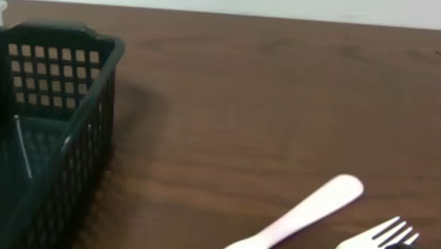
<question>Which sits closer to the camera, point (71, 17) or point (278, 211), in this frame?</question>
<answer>point (278, 211)</answer>
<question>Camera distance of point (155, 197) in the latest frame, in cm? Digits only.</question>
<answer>34.0</answer>
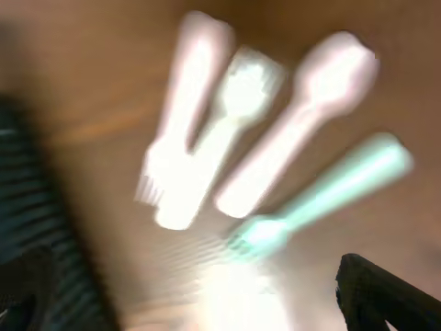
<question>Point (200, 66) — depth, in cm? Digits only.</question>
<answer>23.6</answer>
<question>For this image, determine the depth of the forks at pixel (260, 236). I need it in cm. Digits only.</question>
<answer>24.9</answer>
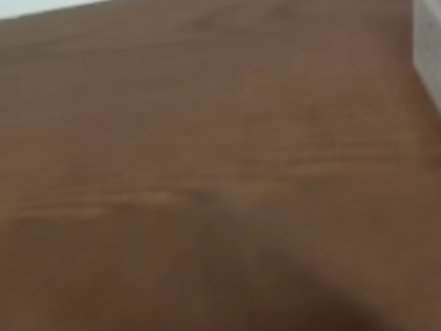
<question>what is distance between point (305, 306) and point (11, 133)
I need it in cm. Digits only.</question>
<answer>30.9</answer>
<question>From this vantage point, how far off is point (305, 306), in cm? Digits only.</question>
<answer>28.8</answer>
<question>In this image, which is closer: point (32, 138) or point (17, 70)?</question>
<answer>point (32, 138)</answer>
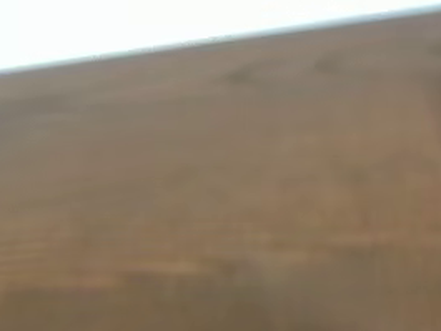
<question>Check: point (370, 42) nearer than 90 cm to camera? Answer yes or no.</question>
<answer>Yes.</answer>
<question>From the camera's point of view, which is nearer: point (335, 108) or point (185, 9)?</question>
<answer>point (335, 108)</answer>
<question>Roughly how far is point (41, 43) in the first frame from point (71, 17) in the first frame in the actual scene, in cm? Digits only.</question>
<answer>24.0</answer>
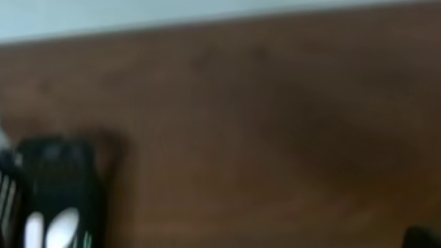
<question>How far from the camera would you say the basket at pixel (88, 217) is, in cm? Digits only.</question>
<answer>51.2</answer>
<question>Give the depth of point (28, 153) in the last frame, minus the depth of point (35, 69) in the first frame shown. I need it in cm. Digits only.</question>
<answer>11.8</answer>
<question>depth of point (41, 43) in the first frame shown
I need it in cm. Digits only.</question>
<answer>35.8</answer>
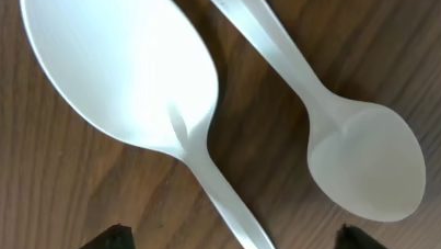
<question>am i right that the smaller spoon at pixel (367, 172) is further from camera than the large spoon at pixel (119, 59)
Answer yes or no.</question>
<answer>Yes.</answer>
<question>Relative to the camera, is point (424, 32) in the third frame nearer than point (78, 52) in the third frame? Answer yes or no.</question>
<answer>Yes.</answer>
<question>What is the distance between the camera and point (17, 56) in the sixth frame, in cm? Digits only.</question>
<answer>9.3</answer>
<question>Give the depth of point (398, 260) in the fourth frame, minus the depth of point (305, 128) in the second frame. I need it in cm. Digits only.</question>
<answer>7.4</answer>
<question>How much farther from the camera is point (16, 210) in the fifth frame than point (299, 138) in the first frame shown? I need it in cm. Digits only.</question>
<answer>10.5</answer>
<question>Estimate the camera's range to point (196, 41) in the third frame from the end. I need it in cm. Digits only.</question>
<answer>61.6</answer>
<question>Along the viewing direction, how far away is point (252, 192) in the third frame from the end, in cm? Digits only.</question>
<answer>38.4</answer>
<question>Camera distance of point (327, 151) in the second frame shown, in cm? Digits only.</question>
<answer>23.4</answer>
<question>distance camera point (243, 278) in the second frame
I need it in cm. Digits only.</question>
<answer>25.6</answer>
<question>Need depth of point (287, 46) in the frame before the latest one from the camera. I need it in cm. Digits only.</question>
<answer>63.9</answer>
